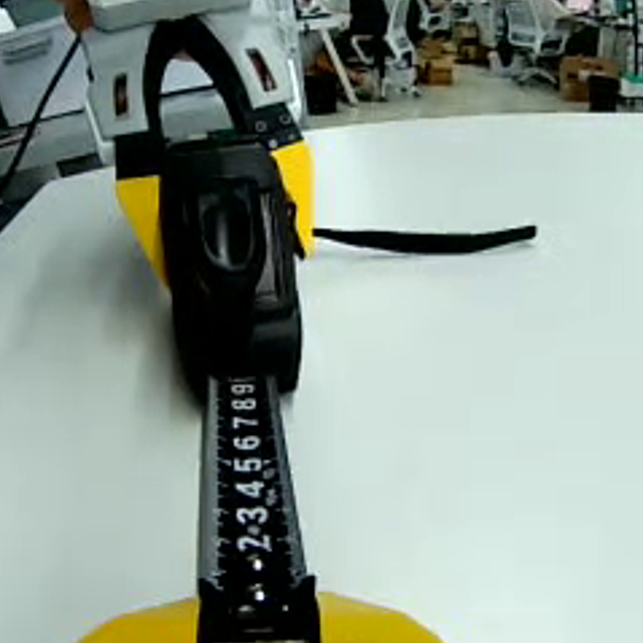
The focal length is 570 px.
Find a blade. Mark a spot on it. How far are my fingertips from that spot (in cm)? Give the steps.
Where the fingertips would meet: at (281, 591), depth ≈ 12.5 cm
Blade: at (259, 587), depth ≈ 11.8 cm
Forward = object depth − fingertip depth = 11.8 − 12.5 = -0.7 cm
Right of the fingertips ≈ -0.5 cm
Down from the fingertips ≈ -0.5 cm
Straight-line distance = √(forward² + right² + down²) = √((-0.7)² + (-0.5)² + (-0.5)²) = 1.0 cm
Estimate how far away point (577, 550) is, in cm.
13.1
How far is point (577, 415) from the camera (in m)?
0.174
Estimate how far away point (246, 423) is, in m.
0.171
